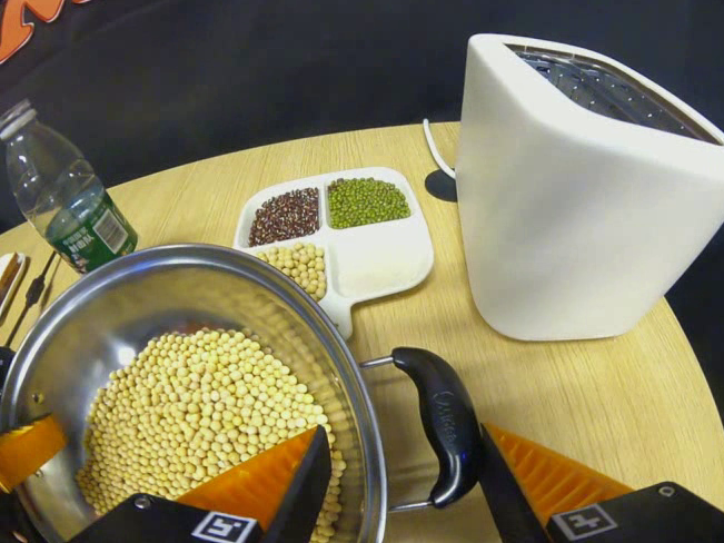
Operator: Estimate how far the surface at (x=161, y=401) lies from the surface at (x=240, y=47) in the physical scene.
Robot: It's about 15.8 in.
Operator: So which is further, the surface at (x=240, y=47) or the surface at (x=617, y=426)?
Robot: The surface at (x=240, y=47) lies farther out.
Operator: I need to know which is nearer the camera, the surface at (x=370, y=186) or the surface at (x=664, y=441).
Robot: The surface at (x=664, y=441) is closest.
Operator: Identify the one closer to the camera: the surface at (x=161, y=401) or the surface at (x=545, y=420).
Robot: The surface at (x=545, y=420) is nearer the lens.
Operator: Report the point-to-point distance between the surface at (x=102, y=363) and the surface at (x=664, y=441).
Robot: That's roughly 15.1 in.
Operator: At what distance from the camera does the surface at (x=102, y=363) appear?
Robot: That's 8.0 in.
Operator: Quick check: how far is the surface at (x=370, y=186) from the surface at (x=617, y=426)?
Robot: My estimate is 10.8 in.
